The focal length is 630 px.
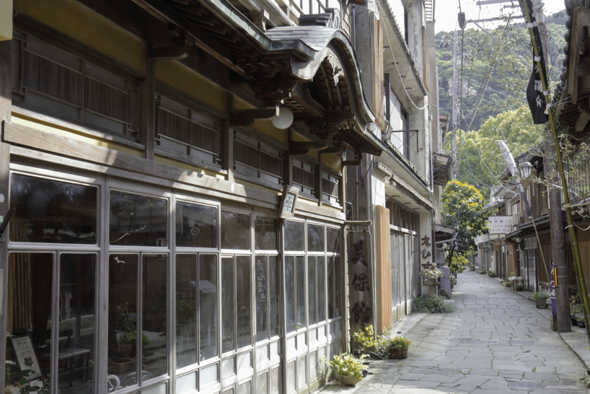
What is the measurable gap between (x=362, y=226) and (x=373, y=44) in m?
4.53

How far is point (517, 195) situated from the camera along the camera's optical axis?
47.0m

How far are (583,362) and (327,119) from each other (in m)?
8.33

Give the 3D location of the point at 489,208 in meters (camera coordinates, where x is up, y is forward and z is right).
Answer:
(-1.14, 64.72, 20.02)

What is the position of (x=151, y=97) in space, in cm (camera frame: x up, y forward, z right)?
(98, 623, -142)

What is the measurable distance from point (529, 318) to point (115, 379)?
20.6m

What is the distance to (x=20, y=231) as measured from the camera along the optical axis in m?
4.53

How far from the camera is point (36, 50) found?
4.80m

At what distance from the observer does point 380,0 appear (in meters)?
19.1

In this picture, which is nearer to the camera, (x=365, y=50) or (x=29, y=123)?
(x=29, y=123)

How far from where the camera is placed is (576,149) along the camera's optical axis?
14.2 meters

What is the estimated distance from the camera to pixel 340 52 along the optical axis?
29.5ft

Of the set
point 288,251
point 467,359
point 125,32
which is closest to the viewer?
point 125,32

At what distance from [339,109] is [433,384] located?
18.7 ft

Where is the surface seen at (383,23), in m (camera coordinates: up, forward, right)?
(5.49, 19.82, 2.79)

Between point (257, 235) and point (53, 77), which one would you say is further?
point (257, 235)

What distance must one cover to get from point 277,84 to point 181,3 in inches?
90.7

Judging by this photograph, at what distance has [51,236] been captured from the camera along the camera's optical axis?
4.83m

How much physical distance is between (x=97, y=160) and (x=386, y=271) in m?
12.6

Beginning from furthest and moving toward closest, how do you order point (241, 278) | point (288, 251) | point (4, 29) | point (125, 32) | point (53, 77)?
point (288, 251), point (241, 278), point (125, 32), point (53, 77), point (4, 29)

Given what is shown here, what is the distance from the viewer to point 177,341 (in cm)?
675

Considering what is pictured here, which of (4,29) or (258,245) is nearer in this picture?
(4,29)

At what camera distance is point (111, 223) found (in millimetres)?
5582
